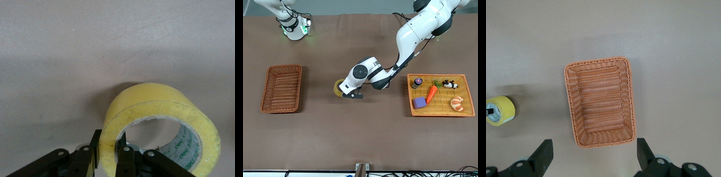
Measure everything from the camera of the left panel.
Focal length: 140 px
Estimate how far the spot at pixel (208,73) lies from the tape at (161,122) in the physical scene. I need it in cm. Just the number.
10.1
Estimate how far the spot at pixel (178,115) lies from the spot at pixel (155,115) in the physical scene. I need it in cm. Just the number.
1.9
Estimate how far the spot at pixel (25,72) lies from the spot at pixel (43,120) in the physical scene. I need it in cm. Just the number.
6.0
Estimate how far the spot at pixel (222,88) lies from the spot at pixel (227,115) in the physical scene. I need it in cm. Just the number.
5.5
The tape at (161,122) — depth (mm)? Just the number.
210
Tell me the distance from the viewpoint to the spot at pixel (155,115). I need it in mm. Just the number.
119
